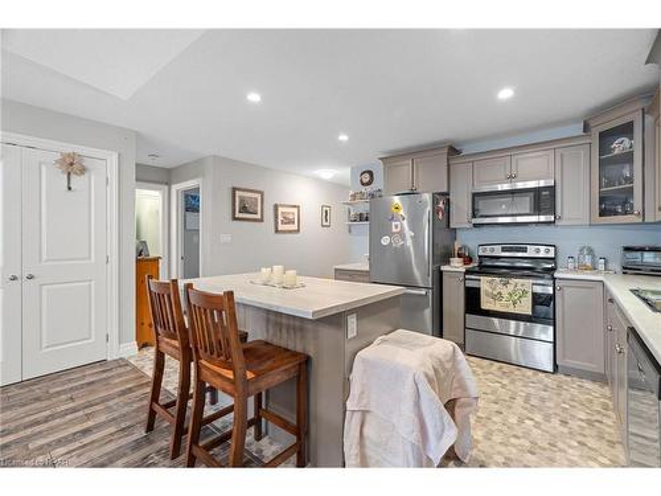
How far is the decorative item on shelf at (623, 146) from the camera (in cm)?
248.0
